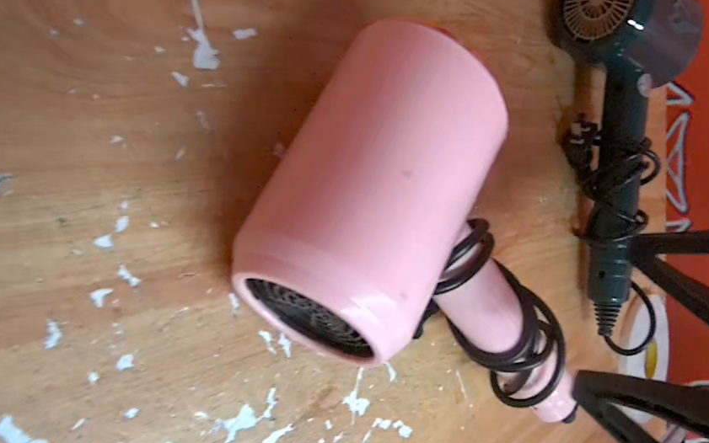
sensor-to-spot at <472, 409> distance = 314 mm
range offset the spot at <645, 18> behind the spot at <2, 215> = 198 mm
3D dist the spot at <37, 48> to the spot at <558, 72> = 313 mm
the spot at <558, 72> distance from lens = 388 mm
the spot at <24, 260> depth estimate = 173 mm
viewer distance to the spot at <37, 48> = 177 mm
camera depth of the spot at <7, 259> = 171 mm
